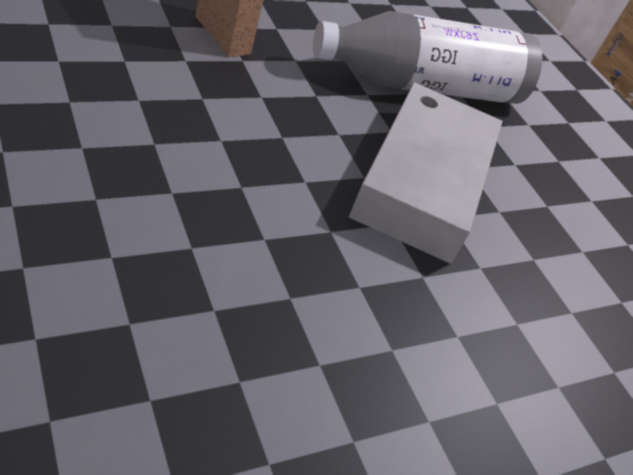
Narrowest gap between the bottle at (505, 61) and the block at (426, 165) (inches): 0.5 inches
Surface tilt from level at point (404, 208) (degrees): 89 degrees
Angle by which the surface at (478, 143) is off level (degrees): 0 degrees
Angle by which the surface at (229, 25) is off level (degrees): 90 degrees
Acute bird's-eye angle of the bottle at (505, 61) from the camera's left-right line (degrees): 10 degrees
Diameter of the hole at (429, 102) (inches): 0.6 inches
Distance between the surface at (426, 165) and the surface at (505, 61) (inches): 6.4 inches
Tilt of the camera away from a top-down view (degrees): 46 degrees
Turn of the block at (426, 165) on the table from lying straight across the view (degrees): 70 degrees
